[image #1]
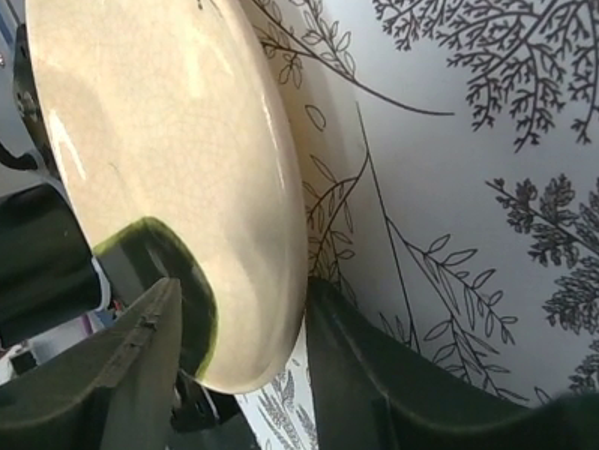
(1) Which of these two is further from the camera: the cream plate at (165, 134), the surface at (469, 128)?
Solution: The cream plate at (165, 134).
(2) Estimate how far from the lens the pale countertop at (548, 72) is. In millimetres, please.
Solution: 88 millimetres.
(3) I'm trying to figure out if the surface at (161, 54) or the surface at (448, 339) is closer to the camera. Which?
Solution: The surface at (448, 339).
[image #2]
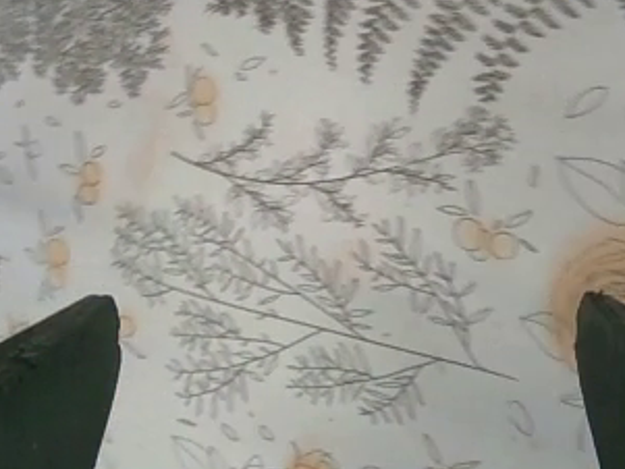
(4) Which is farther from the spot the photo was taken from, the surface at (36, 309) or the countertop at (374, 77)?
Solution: The surface at (36, 309).
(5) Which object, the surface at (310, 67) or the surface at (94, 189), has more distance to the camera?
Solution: The surface at (94, 189).
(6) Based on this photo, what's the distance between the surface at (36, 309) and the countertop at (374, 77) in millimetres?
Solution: 174 millimetres.
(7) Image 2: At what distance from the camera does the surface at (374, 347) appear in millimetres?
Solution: 254 millimetres.
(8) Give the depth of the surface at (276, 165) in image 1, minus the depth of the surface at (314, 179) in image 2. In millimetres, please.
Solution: -139 millimetres.
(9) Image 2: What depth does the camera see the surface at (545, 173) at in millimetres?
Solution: 221 millimetres.
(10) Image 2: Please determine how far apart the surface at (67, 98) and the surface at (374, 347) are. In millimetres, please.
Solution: 153 millimetres.
